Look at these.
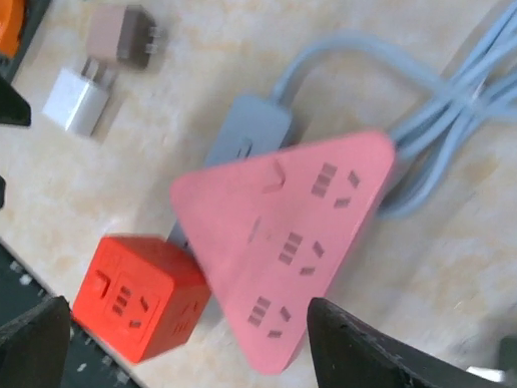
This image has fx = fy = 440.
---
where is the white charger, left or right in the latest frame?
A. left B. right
A
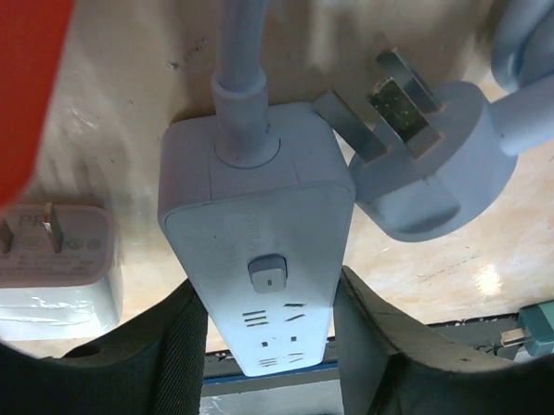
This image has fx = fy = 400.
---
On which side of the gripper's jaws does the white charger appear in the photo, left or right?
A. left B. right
A
